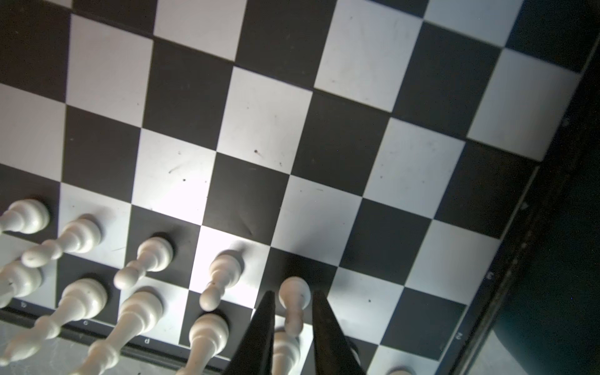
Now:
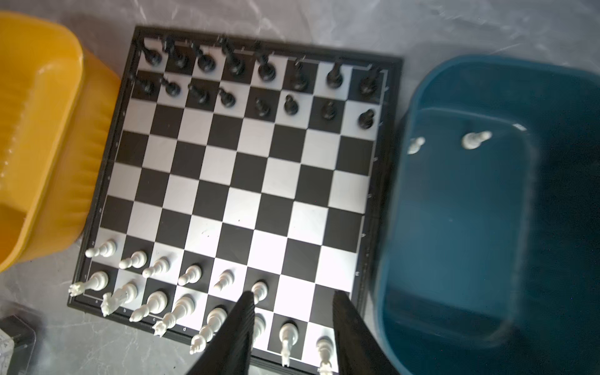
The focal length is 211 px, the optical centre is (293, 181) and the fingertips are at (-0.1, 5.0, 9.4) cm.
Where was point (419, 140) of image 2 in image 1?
out of view
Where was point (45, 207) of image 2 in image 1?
out of view
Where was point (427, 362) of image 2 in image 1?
out of view
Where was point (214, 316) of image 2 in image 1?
[204, 335]
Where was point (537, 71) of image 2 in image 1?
out of view
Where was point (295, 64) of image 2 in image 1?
out of view
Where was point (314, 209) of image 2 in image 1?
[433, 141]
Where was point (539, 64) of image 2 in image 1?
out of view
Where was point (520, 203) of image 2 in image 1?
out of view
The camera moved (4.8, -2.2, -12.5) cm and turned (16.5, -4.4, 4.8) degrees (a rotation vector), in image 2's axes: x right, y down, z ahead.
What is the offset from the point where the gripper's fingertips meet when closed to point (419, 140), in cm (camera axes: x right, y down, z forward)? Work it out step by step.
Match in image 1: out of view, so can't triangulate
Depth by eye ≈ 20.8 cm
Right of the camera ≈ 12.5 cm
Down from the camera ≈ -3.8 cm
From the fingertips = (right, down, depth) − fingertips = (12.5, -3.8, 20.8) − (-0.1, 5.0, 9.4) = (12.6, -8.8, 11.4) cm
Would the fingertips close on that exact spot? no
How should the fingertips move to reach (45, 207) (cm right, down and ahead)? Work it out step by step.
Match in image 1: out of view, so can't triangulate
Depth by eye ≈ 20.8 cm
Right of the camera ≈ -24.5 cm
Down from the camera ≈ 2.3 cm
From the fingertips = (right, down, depth) − fingertips = (-24.5, 2.3, 20.8) − (-0.1, 5.0, 9.4) = (-24.4, -2.7, 11.4) cm
Would the fingertips close on that exact spot? no
